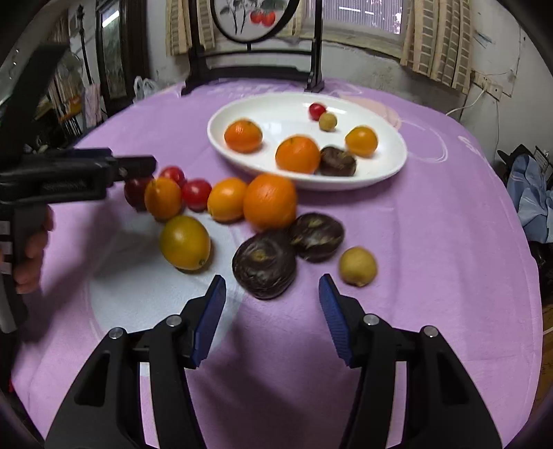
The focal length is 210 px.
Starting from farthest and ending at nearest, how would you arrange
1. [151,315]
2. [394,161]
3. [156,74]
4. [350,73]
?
[156,74], [350,73], [394,161], [151,315]

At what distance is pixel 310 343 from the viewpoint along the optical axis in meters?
0.12

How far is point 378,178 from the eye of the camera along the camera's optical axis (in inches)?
6.73

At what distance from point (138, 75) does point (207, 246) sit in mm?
1664

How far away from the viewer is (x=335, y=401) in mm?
91

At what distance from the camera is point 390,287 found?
0.14 meters

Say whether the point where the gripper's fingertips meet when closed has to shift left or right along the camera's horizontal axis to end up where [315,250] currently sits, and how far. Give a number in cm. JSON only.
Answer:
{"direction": "right", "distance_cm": 2.8}

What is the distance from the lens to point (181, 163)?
0.788 ft

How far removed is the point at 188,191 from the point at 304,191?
4.37 inches

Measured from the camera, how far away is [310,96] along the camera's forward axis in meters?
0.32

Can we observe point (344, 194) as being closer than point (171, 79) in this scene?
Yes

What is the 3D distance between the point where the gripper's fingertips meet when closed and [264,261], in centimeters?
1.6

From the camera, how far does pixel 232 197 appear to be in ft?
0.54

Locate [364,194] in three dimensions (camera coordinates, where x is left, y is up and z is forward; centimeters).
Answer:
(-9.4, 3.3, 20.4)

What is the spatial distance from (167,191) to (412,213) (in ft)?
0.78

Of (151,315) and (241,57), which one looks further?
(241,57)

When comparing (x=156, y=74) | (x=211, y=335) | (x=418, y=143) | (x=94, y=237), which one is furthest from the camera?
(x=156, y=74)

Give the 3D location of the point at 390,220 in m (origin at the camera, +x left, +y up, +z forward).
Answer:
(-0.111, 0.005, 0.181)

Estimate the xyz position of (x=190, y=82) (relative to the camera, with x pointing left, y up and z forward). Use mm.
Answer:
(235, 403, 464)

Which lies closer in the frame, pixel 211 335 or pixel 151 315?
pixel 211 335

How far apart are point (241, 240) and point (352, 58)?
3.521ft

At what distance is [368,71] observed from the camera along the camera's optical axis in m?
0.75

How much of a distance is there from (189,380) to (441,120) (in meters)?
0.64

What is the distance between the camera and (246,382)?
0.10 metres

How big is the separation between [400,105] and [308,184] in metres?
0.42

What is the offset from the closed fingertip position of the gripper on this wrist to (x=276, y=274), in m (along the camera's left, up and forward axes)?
(-0.001, 0.007, 0.000)

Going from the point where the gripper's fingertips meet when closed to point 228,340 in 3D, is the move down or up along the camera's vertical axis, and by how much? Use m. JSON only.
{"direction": "down", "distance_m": 0.037}
